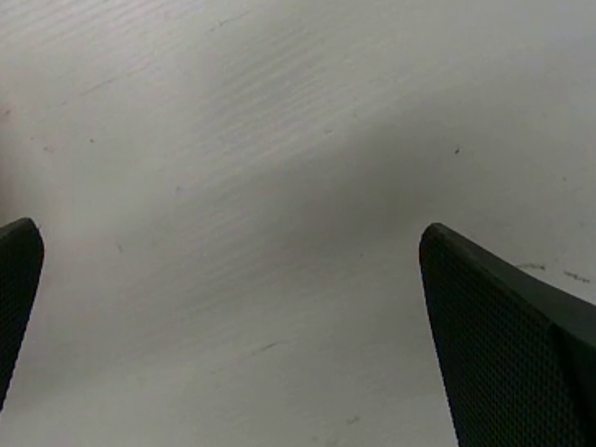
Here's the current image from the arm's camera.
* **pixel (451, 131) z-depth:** 25 cm
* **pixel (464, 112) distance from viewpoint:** 25 cm
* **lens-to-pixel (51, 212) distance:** 26 cm
